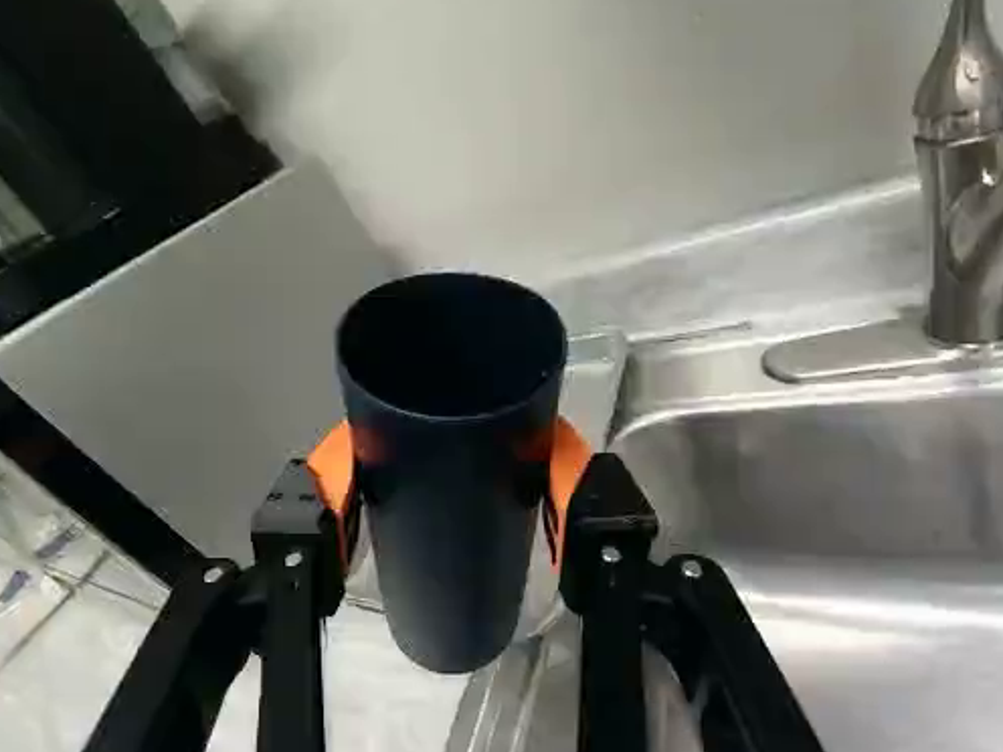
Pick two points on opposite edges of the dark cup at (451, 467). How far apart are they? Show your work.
Real size ≈ 14.5 cm
Edges: (451, 273), (451, 672)
Size in the image = 672 − 273 = 399 px
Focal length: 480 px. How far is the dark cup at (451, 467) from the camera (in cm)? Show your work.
Depth = focal length × real size / size in the image = 480 × 14.5 / 399 = 17.4 cm
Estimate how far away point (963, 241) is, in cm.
28.7
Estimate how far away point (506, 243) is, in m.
0.562
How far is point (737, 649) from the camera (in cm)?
10.0
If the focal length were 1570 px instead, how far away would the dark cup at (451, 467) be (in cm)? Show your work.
Depth = focal length × real size / size in the image = 1570 × 14.5 / 399 = 57.1 cm
